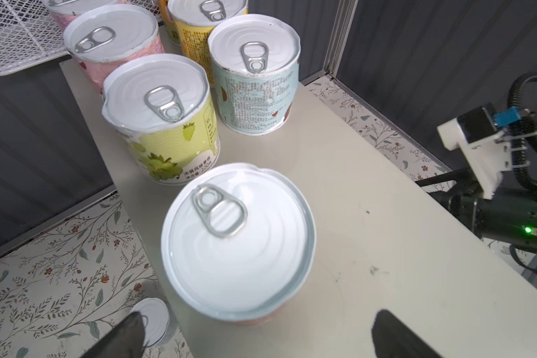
will need to grip the white-lidded can seen at [254, 44], how wide is it
~6.8 cm
How far is it from the white-lidded can seen at [254, 44] over to the pale can seen at [113, 35]?
~11.8 cm
